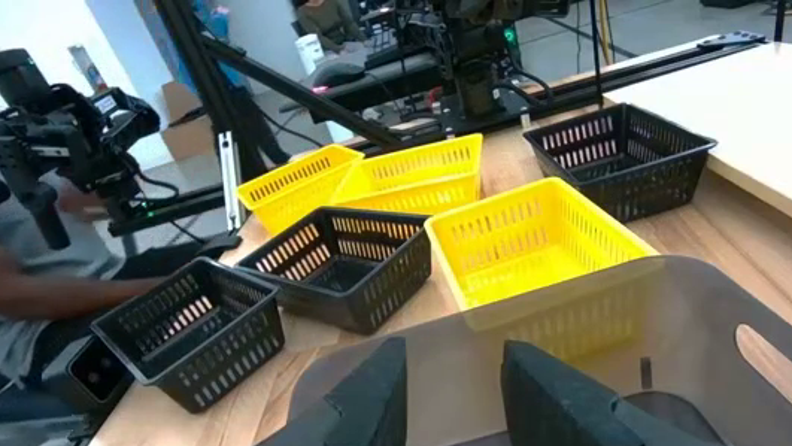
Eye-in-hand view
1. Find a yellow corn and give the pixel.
I'd need a view that shows the yellow corn, and this one doesn't.
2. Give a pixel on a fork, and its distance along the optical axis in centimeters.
I can't answer that: there isn't a fork in the photo.
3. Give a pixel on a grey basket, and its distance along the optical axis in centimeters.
(716, 390), 23.9 centimeters
